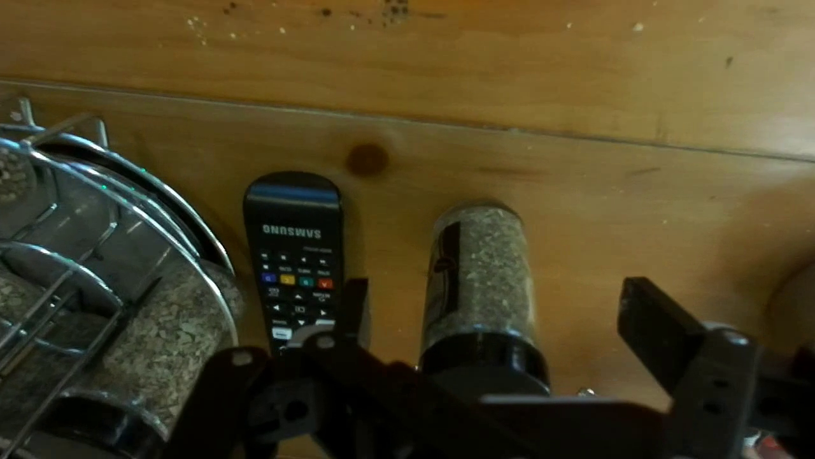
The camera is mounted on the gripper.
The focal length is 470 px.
The black remote is roughly 4.4 cm across.
Between the jar and the black remote, the one closer to the camera is the jar.
